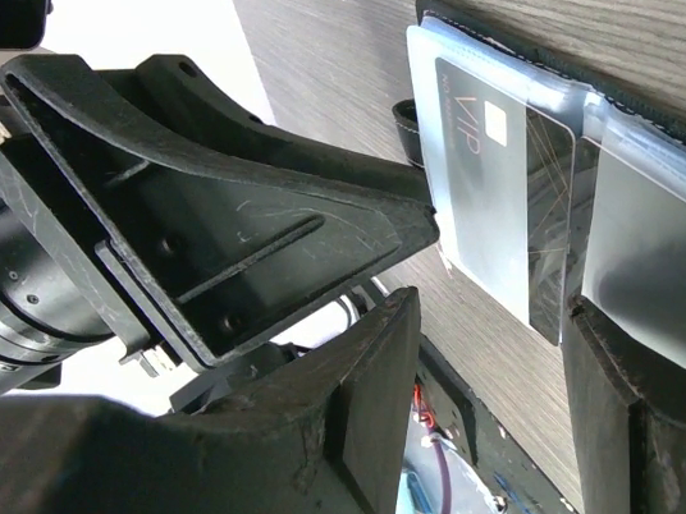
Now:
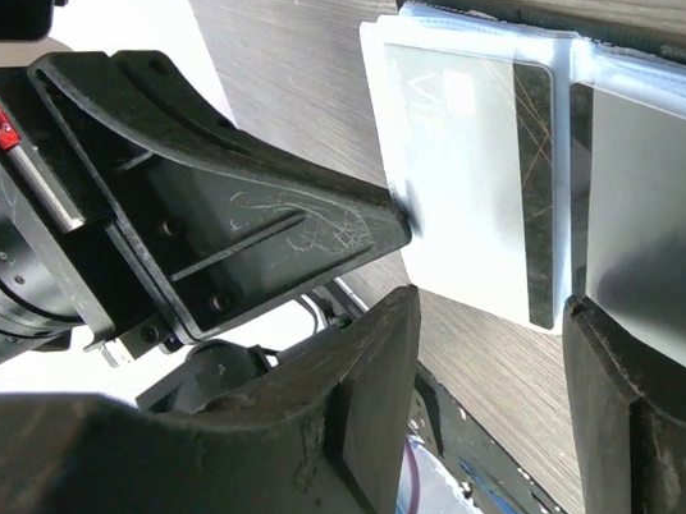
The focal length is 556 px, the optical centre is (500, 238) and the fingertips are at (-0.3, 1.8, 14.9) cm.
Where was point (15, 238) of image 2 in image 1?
[30, 254]
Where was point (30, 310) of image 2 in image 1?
[42, 330]
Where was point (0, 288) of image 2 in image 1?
[10, 309]
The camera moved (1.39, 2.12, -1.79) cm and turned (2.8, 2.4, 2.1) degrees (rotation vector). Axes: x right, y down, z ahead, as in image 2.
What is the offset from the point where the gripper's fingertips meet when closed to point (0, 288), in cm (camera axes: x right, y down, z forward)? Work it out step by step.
Match in image 1: (10, 309)
Lens distortion: small
Without the rotation = (10, 309) rotated by (-2.8, -2.4, -2.1) degrees = (-34, 359)
Disparity in y = 359 - 288 = 71 px
Pixels from centre = 359 - 238 = 121 px
Depth = (focal length * move down - pixels from centre * move ahead) / disparity = (556 * 2.12 - 121 * (-1.79)) / 71 = (1178.72 - (-216.59)) / 71 = 1395.31 / 71 = 19.7 cm
Right of the camera ≈ -18.0 cm
Down from the camera ≈ 1.8 cm
Offset = (right, down, depth) - fingertips = (-18.0, 1.8, 19.7) - (-0.3, 1.8, 14.9) = (-17.7, 0.0, 4.8) cm
If I closed now, would that point be between the fingertips? no
